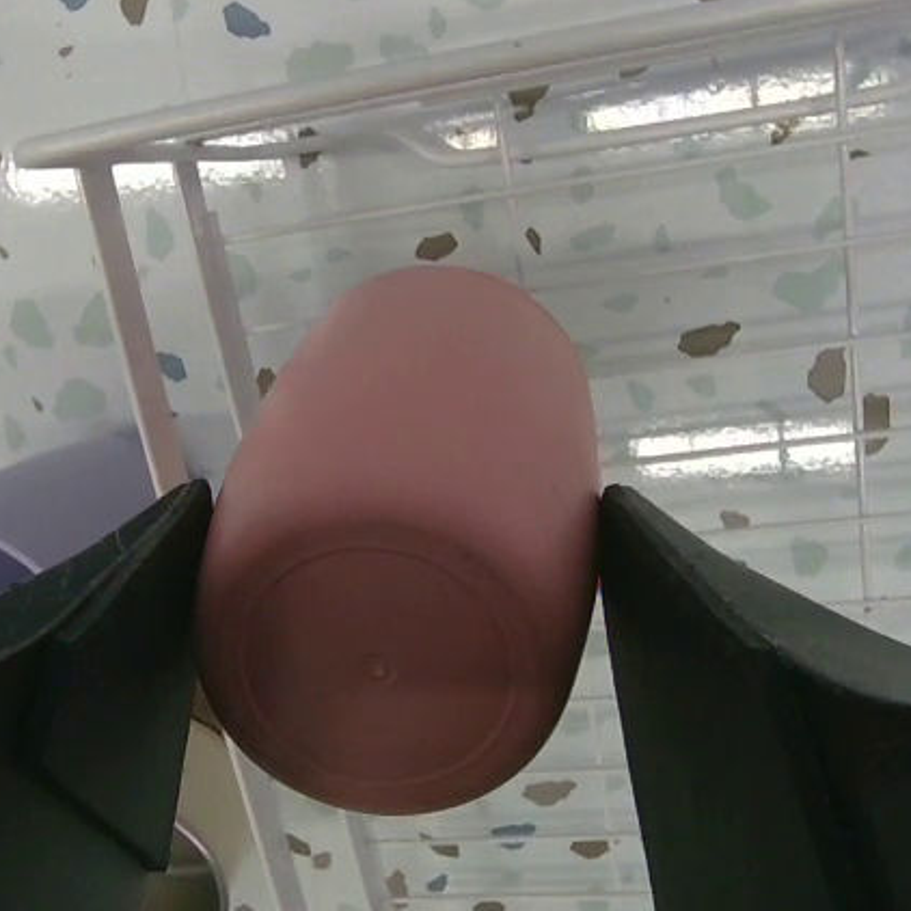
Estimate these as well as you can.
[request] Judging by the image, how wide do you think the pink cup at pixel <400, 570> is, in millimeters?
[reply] Around 56 millimeters
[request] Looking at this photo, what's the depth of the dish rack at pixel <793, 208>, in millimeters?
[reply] Around 259 millimeters
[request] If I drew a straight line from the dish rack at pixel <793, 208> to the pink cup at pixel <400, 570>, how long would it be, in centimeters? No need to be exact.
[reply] Around 21 centimeters
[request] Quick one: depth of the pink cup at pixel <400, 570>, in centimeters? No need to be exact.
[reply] Around 11 centimeters
